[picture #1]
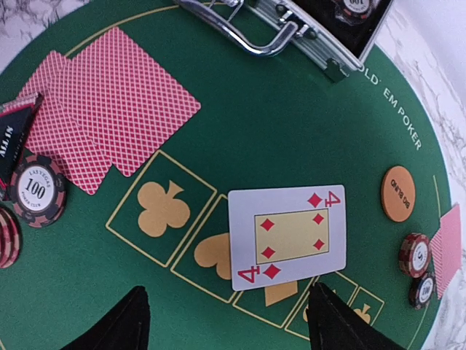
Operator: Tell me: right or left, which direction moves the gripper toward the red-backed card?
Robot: Left
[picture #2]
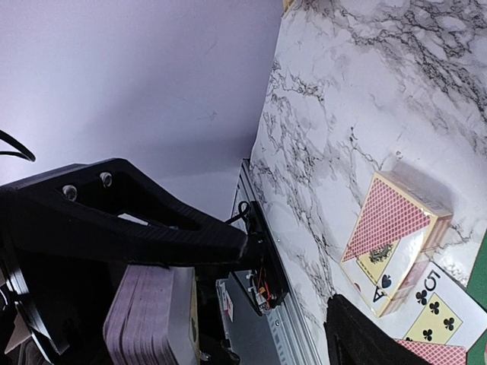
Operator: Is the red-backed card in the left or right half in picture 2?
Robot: Right
